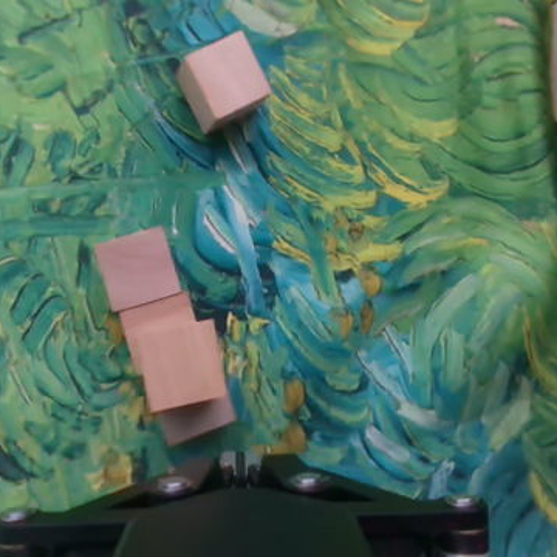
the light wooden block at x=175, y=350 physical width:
31 mm
